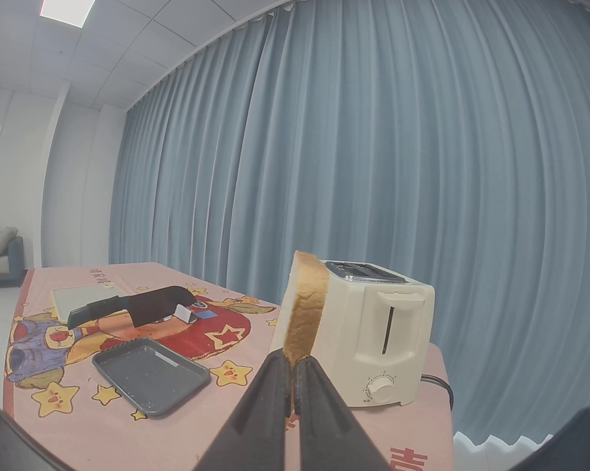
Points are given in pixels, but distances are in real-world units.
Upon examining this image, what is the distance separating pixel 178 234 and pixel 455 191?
191.1cm

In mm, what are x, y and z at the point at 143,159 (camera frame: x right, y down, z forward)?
(-1821, -935, 2181)

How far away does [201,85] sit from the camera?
165.4cm

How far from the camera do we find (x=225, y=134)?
141.8 centimetres

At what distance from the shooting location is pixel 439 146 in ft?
2.590

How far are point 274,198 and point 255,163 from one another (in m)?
0.276

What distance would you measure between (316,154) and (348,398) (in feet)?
3.489

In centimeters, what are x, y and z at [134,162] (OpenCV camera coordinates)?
(-211.9, -98.5, 235.5)

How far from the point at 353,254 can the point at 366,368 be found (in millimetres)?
773

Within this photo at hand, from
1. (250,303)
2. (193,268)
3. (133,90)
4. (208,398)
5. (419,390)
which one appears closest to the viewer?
(208,398)

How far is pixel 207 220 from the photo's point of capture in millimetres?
1449

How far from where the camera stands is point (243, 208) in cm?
128.1

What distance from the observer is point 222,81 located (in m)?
1.514

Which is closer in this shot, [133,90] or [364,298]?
[364,298]

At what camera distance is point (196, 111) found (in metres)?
1.640

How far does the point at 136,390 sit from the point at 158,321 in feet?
0.718

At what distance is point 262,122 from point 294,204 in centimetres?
62.2

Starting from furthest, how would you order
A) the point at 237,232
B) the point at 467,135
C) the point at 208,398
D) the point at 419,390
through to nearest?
the point at 237,232 > the point at 467,135 > the point at 419,390 > the point at 208,398

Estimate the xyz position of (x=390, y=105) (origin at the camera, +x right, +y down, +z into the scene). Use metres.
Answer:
(0.465, -0.642, 0.907)

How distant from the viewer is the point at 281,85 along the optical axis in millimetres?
1180

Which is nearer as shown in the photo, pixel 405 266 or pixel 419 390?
pixel 419 390

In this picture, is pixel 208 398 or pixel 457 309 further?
pixel 457 309

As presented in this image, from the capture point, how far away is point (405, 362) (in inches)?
8.33
